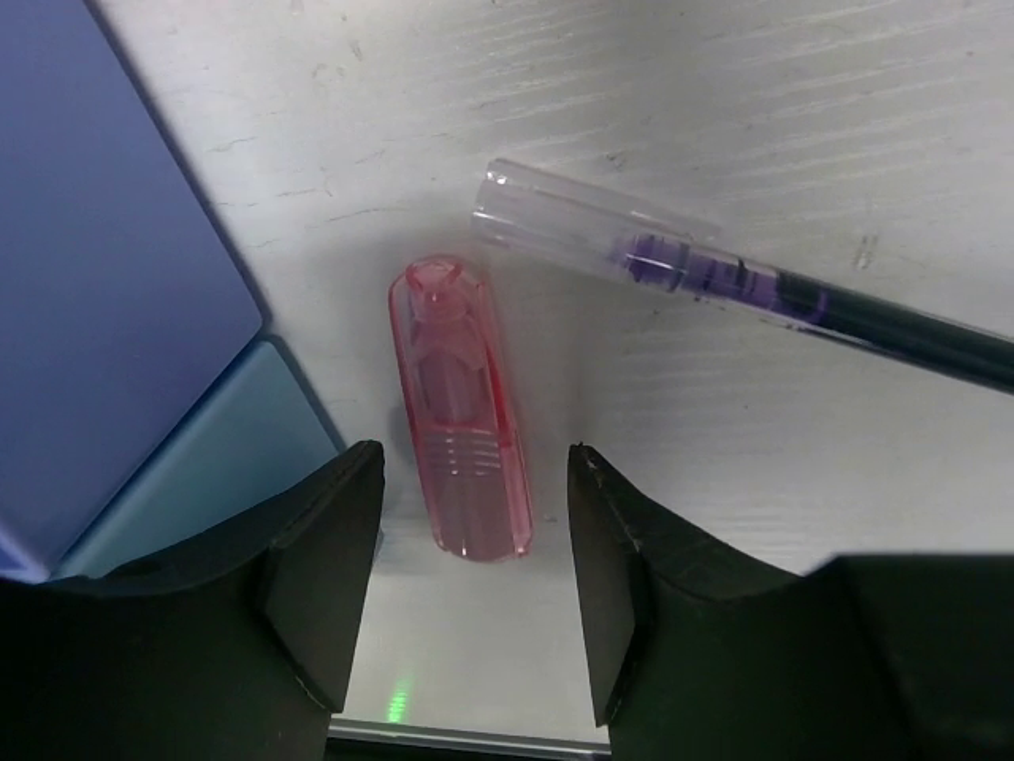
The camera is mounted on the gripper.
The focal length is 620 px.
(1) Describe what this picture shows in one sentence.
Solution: Two dark gripper fingers are on either side of a see-through pink piece with a clip on a scuffed pale surface, with a dark pen-like object with purple inside its clear end to the right and blue objects to the left.
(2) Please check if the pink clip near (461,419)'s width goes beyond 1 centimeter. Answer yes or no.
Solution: yes
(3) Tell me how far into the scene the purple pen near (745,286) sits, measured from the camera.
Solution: about 11.5 centimeters
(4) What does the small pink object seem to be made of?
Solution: Translucent plastic
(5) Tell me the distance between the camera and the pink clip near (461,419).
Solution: about 14.1 centimeters
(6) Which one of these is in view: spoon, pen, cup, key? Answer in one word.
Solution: Pen
